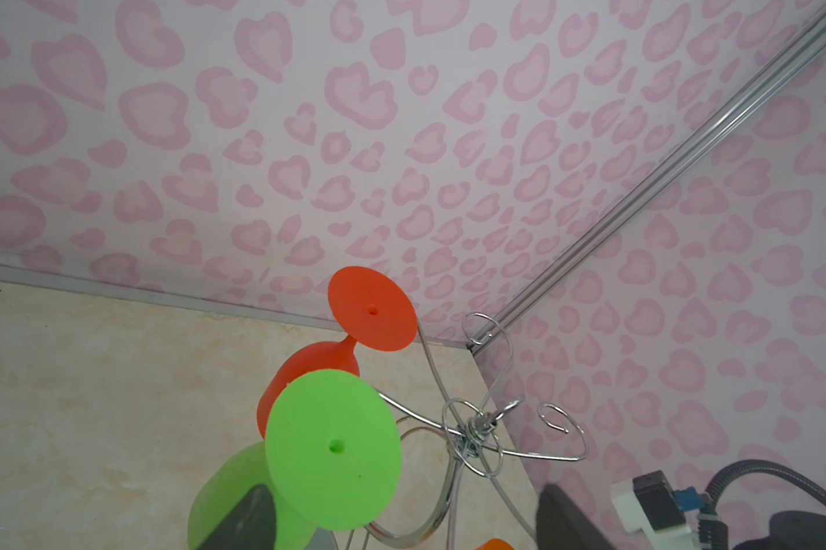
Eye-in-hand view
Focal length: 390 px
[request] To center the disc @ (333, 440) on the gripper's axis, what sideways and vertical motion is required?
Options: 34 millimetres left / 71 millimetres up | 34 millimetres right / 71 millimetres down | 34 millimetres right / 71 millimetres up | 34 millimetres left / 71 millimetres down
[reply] 34 millimetres left / 71 millimetres down
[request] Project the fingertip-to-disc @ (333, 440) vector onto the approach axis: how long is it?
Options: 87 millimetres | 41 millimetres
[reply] 87 millimetres
